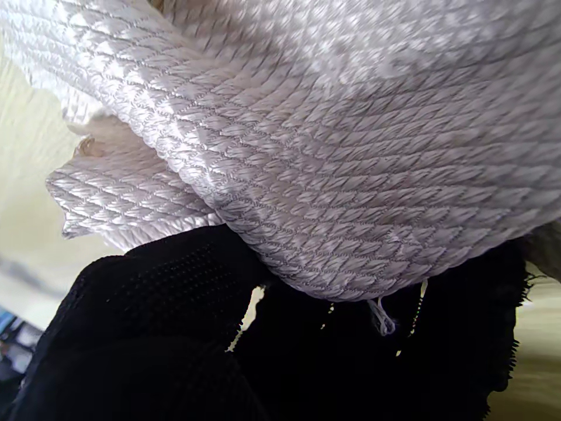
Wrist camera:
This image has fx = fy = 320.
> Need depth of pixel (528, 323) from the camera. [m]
Approximately 0.122 m.
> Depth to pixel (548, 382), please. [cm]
It's 14.6 cm away.
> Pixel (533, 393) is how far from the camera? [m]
About 0.157 m.
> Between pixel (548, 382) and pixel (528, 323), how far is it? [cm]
Somewhere around 4.9 cm.
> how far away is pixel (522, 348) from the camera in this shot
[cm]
It's about 13.3 cm away.
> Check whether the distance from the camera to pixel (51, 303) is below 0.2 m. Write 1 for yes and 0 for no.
0
